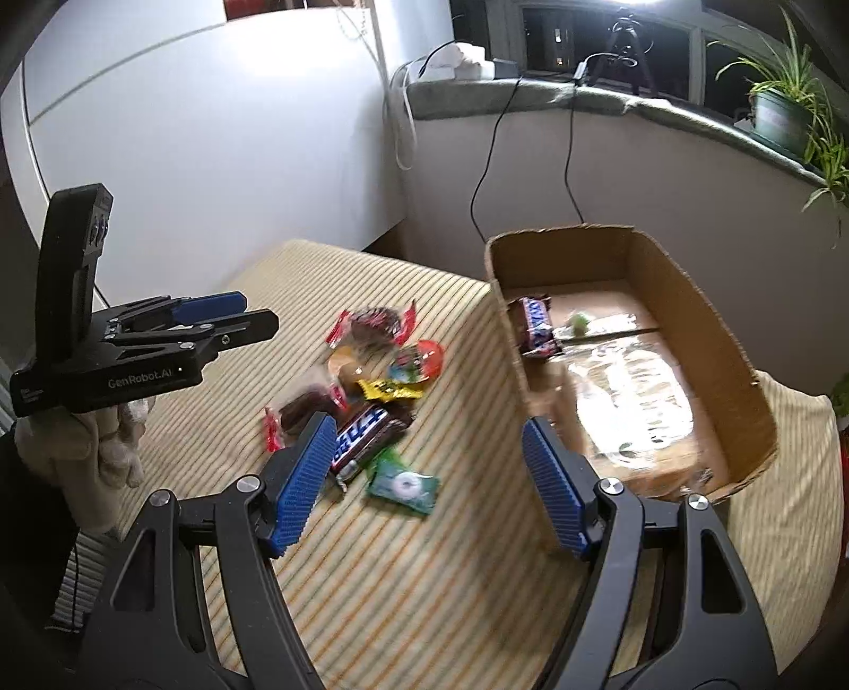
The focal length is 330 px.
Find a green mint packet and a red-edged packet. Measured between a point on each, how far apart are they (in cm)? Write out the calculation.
Green mint packet: at (396, 482), depth ≈ 19.3 cm
Red-edged packet: at (381, 327), depth ≈ 26.8 cm
Gap in the image plane ≈ 10.2 cm
Depth gap = 26.8 - 19.3 = 7.5 cm
Straight-line distance = √(gap in the image plane² + depth gap²) = √(10.2² + 7.5²) = 12.7 cm
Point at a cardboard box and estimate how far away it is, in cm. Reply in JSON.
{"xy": [597, 269], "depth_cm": 30.1}
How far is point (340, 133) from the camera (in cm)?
49.8
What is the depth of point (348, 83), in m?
0.456
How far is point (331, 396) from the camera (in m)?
0.221
